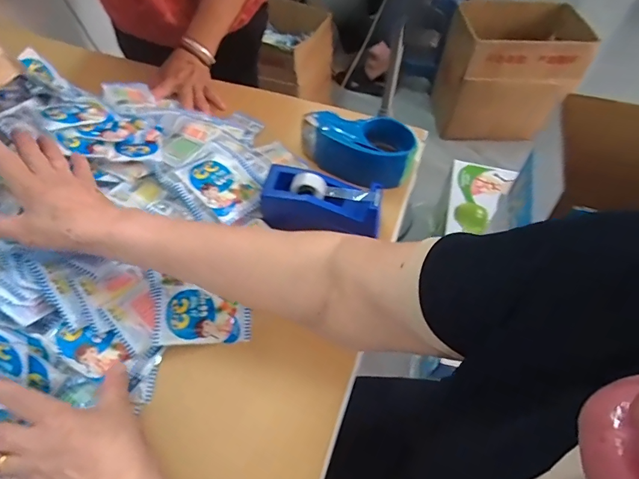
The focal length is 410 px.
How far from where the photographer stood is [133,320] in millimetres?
435

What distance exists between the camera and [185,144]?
22.30 inches

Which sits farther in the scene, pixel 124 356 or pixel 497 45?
pixel 497 45

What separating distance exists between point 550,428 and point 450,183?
39.99 inches

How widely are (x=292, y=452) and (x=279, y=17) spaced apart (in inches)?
54.65

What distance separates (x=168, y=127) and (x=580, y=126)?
2.050 ft

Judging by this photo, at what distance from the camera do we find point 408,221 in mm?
1354

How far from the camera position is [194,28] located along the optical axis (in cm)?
76.4

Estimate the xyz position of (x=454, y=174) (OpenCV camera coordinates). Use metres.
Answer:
(0.384, -0.186, 1.192)

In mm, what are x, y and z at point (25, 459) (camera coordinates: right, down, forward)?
(-239, 178, 328)

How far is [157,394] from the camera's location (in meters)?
0.426

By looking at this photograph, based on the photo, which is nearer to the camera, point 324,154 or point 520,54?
point 324,154

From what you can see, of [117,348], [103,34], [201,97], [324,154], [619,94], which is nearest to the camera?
[117,348]

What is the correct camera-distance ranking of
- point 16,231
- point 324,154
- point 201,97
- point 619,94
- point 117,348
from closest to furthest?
point 16,231
point 117,348
point 324,154
point 201,97
point 619,94

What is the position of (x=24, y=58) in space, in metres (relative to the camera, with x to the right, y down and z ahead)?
(-0.435, -0.266, 0.581)

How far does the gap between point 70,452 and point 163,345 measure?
13.2cm

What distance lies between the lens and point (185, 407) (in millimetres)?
433

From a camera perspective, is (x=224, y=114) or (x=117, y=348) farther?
(x=224, y=114)

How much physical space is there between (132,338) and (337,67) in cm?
161.3

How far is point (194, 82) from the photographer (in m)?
0.674

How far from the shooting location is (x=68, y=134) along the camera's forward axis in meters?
0.501

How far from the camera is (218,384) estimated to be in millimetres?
448

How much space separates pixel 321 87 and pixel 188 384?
4.550 ft
